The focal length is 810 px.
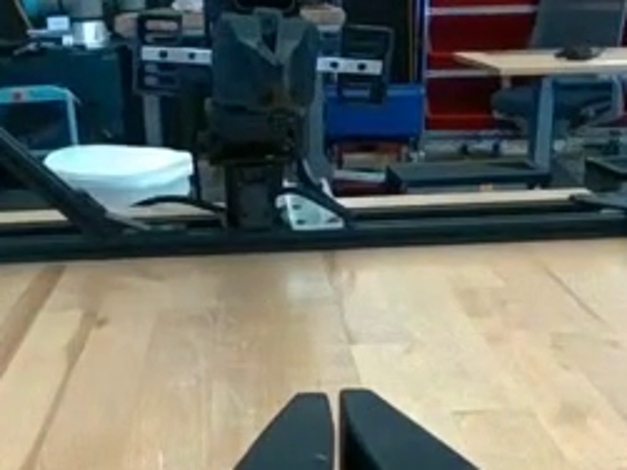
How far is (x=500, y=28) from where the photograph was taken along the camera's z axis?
13.536ft

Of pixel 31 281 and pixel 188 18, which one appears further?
pixel 31 281

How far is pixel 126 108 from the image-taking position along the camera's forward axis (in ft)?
8.911

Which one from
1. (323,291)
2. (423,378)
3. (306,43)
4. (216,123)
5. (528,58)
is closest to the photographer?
(423,378)

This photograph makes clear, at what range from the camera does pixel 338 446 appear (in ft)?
0.297

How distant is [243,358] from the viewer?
547 mm

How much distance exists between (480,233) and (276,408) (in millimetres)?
366

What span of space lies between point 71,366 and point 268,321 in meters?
0.149

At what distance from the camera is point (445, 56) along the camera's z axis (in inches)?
163.51

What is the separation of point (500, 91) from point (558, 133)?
0.315 meters

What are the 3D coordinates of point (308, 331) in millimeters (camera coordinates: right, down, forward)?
(-5, 70, 588)

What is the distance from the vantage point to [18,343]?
0.572 m

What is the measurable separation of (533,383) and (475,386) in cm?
3.6

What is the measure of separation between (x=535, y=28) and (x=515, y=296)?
11.071 feet

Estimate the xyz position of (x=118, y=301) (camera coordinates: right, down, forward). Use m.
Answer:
(-0.158, 0.054, 0.646)

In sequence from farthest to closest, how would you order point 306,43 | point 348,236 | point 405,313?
1. point 348,236
2. point 405,313
3. point 306,43

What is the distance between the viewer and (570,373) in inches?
20.52

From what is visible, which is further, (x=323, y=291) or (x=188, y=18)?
(x=323, y=291)

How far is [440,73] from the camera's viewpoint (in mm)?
4096

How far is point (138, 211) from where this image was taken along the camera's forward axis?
867 millimetres

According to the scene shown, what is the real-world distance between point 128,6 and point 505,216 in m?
2.491

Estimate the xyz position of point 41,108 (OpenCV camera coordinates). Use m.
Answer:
(-0.888, -0.410, 2.613)

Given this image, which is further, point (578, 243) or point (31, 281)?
point (578, 243)
